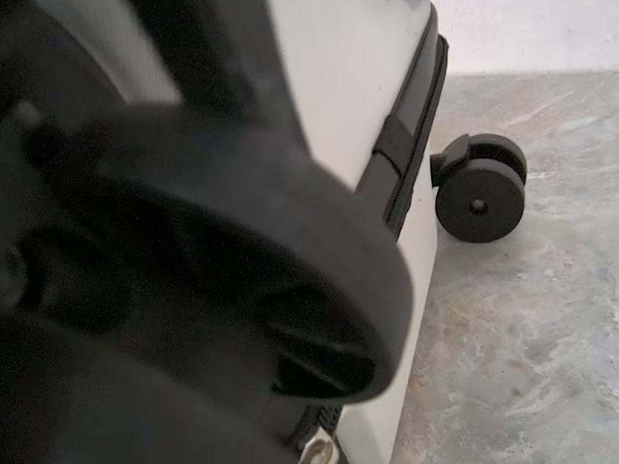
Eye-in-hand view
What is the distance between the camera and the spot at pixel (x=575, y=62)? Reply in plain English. 17.6 inches or so.
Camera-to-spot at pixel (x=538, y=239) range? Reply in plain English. I'd estimate 11.6 inches.
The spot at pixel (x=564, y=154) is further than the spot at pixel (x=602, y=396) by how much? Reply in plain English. Close to 5.8 inches.
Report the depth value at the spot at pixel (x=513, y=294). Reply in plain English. 10.6 inches from the camera.
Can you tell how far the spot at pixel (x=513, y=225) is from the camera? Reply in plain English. It's roughly 11.6 inches from the lens.
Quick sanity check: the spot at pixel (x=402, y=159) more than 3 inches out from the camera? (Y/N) Y
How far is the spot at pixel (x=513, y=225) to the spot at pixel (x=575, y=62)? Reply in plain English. Straight line: 9.7 inches.
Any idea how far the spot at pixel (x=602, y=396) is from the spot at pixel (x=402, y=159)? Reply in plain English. My estimate is 6.1 inches.
